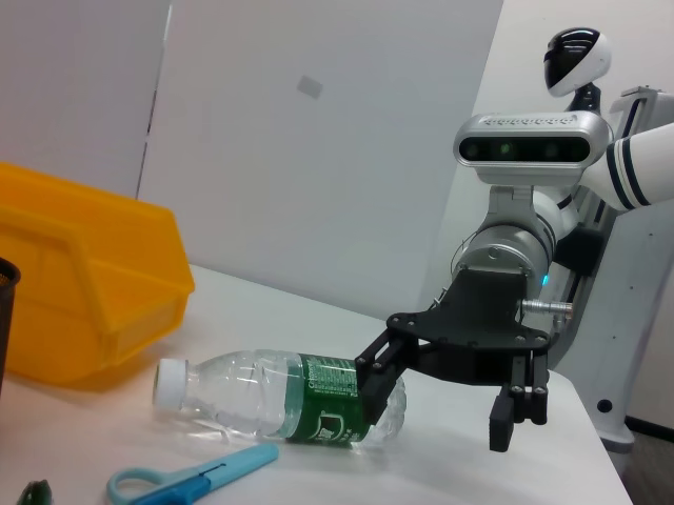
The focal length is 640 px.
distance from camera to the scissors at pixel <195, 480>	358 mm
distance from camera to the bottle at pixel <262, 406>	423 mm
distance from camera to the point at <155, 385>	423 mm
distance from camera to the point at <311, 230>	832 mm
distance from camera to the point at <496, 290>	405 mm
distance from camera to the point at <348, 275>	832 mm
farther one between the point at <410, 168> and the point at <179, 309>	the point at <410, 168>
